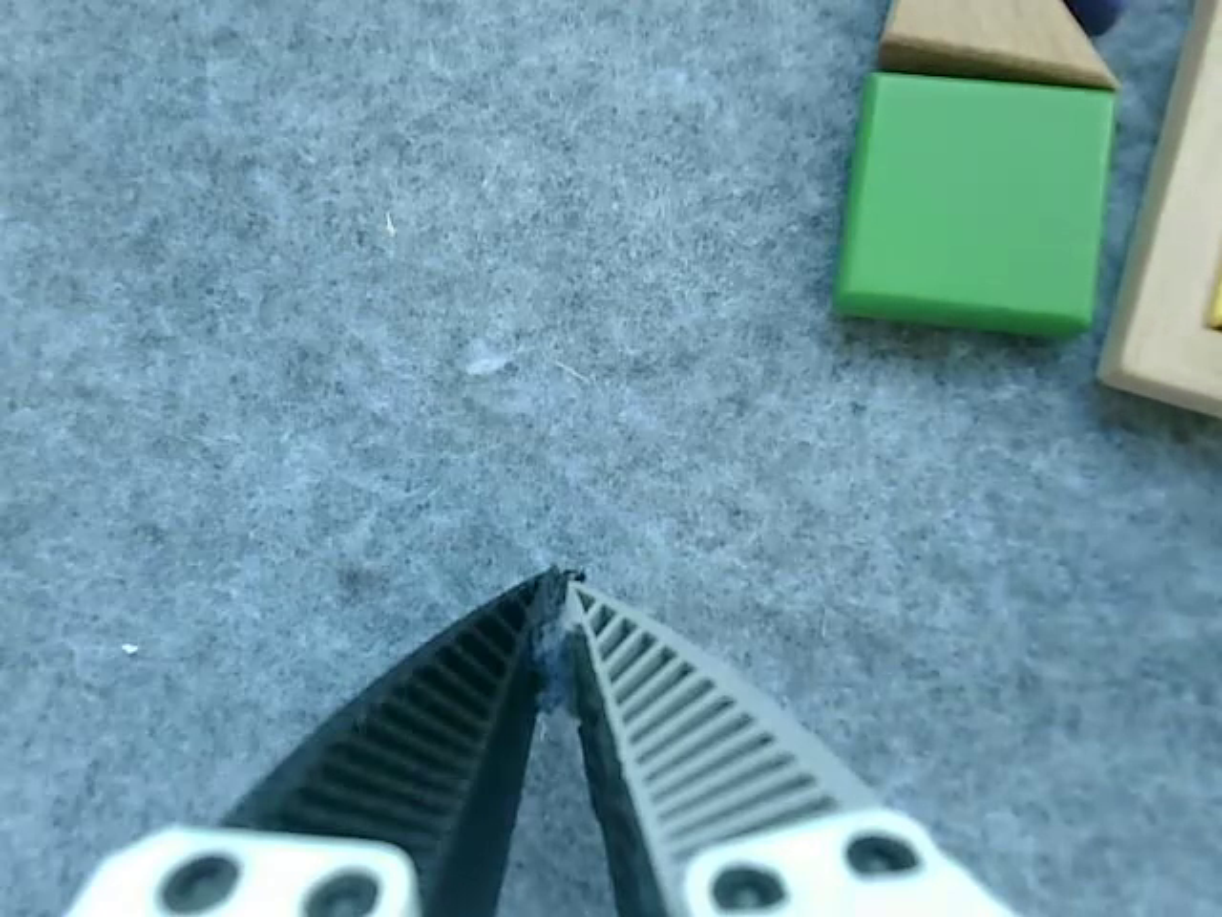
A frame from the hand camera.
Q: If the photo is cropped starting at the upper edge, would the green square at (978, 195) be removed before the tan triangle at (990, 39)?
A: no
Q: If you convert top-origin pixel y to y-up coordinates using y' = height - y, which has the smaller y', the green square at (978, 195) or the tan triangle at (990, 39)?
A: the green square
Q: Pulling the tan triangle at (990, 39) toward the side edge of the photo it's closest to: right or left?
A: right
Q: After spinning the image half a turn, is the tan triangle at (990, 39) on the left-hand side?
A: yes
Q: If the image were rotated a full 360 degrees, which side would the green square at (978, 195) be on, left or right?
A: right
